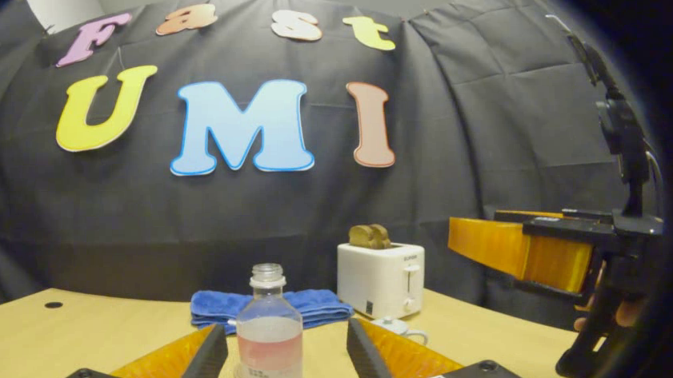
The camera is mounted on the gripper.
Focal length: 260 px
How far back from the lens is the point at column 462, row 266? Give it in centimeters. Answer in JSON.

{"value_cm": 72.9}

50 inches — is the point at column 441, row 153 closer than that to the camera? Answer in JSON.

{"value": true}

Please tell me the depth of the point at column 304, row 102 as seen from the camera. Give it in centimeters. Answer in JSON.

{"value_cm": 70.6}

